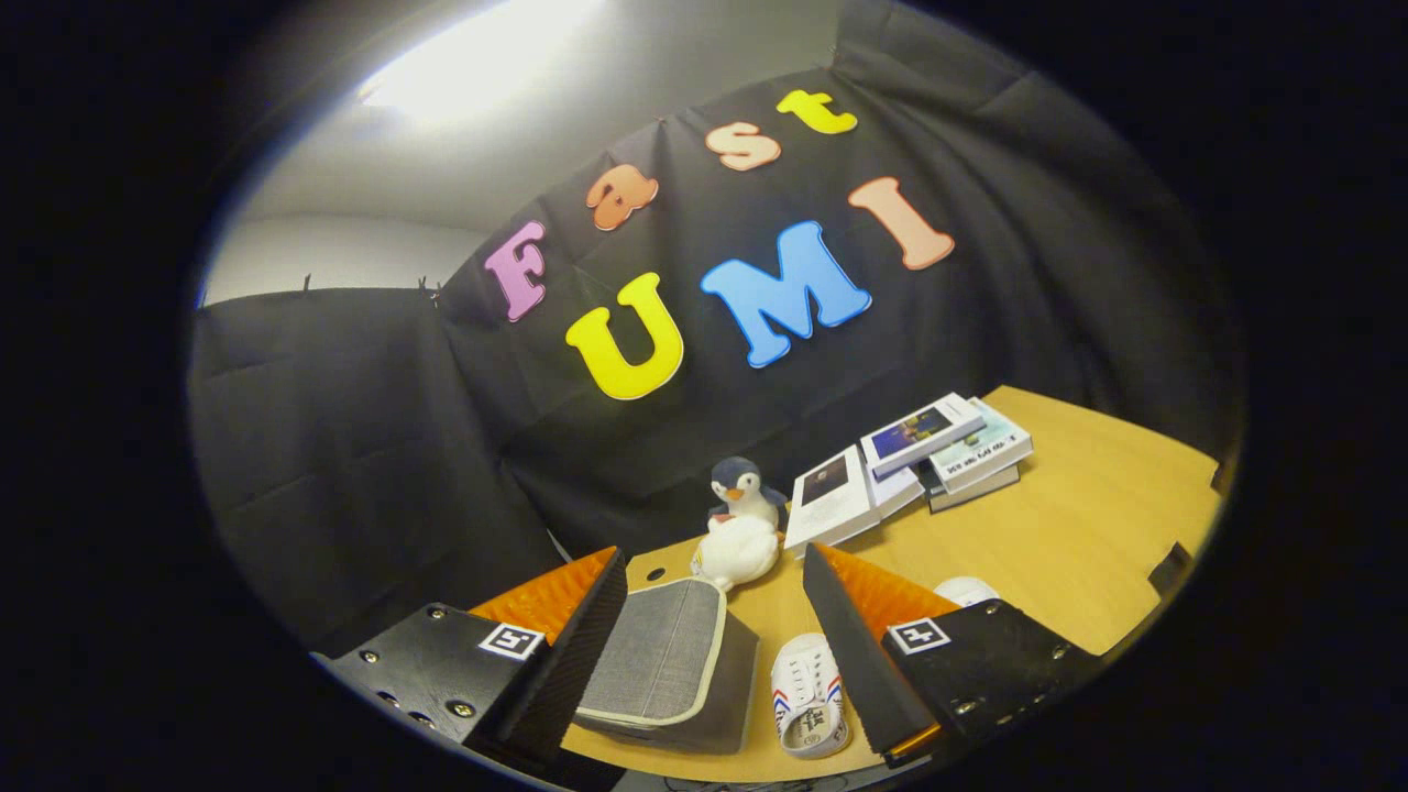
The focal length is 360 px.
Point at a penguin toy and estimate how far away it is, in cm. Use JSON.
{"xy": [750, 498], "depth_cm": 68.2}
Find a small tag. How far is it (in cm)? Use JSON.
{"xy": [916, 636], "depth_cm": 6.2}
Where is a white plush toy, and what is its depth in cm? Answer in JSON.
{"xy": [735, 553], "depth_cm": 57.1}
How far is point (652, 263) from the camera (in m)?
0.89
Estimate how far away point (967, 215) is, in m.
0.61
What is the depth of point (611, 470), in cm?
101.8
